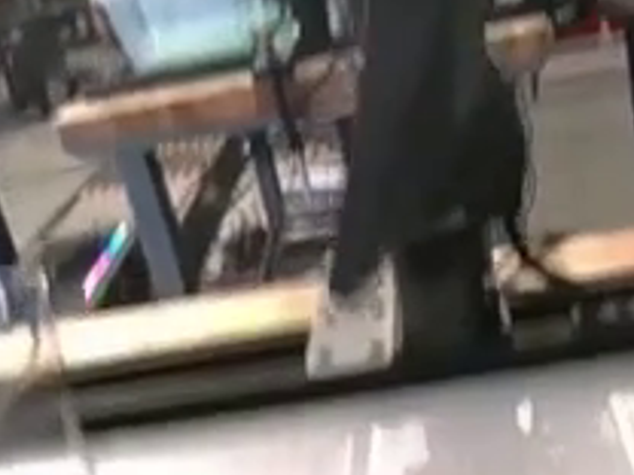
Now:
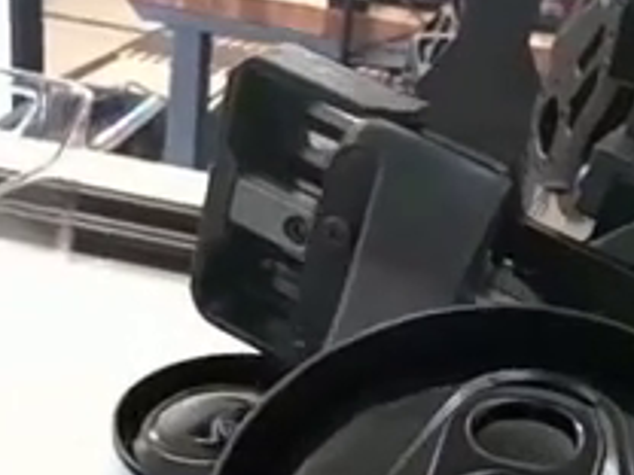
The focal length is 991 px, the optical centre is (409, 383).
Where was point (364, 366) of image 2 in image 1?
moved
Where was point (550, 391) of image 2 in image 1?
moved
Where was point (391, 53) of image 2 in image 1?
[327, 103]
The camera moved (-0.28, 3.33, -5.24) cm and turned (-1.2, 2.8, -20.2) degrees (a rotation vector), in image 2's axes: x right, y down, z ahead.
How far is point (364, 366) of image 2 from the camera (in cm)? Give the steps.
In image 1: it moved, so can't triangulate
Depth by eye ≈ 10.1 cm
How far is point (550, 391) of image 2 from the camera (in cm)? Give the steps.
In image 1: it moved, so can't triangulate
Depth by eye ≈ 9.8 cm
